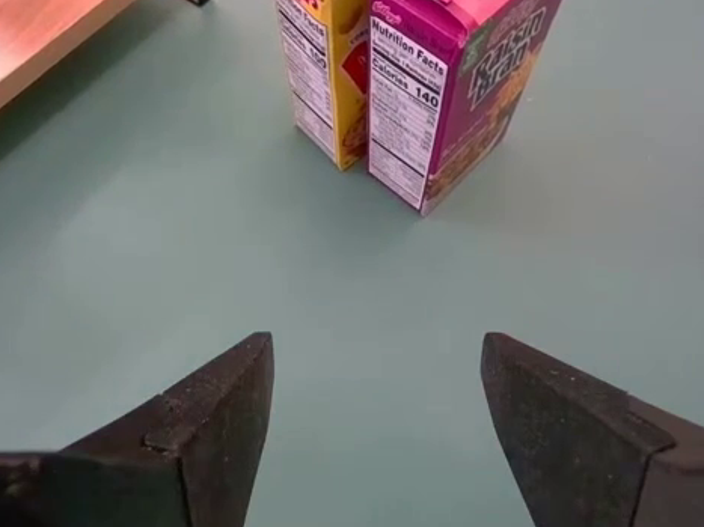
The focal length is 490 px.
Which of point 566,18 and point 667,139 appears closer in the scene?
point 667,139

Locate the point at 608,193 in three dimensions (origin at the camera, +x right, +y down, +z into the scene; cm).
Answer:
(14.0, -3.8, 27.2)

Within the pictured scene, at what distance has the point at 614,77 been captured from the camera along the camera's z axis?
11.82 inches

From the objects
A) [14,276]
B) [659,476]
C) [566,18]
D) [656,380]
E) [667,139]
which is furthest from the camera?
[566,18]

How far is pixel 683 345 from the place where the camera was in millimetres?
241

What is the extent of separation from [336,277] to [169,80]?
17.2 cm

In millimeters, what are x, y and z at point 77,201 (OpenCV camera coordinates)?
(-160, -36, 277)

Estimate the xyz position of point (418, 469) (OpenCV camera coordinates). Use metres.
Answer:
(0.030, 0.094, 0.223)

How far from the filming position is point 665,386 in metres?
0.23

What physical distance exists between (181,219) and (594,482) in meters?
0.25

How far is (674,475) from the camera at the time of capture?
5.5cm

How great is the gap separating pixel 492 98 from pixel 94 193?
223 millimetres

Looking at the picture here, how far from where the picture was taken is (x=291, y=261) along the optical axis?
26.0 centimetres

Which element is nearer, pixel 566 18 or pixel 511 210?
pixel 511 210

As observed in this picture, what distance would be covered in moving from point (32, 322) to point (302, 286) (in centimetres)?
14.5

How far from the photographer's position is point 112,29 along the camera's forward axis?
1.061ft

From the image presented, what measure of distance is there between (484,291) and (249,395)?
18.8cm

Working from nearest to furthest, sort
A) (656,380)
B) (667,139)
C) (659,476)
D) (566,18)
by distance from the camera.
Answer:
(659,476)
(656,380)
(667,139)
(566,18)

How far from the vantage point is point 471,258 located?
0.26m

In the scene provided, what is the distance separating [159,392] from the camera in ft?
0.78

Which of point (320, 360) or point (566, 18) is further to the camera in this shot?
point (566, 18)

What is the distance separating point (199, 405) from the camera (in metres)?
0.07

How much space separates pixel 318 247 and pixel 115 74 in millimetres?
183
